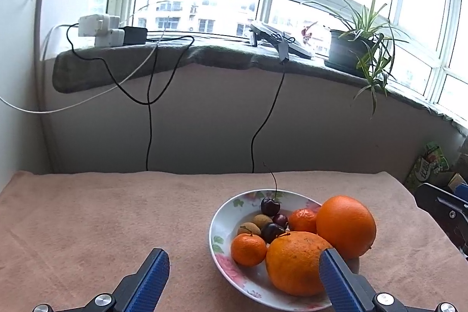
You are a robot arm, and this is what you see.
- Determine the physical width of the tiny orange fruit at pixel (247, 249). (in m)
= 0.036
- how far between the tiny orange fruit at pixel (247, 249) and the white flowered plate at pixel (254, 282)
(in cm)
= 3.5
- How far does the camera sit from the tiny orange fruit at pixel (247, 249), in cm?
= 22.6
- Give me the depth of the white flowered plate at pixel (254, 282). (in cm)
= 22.3
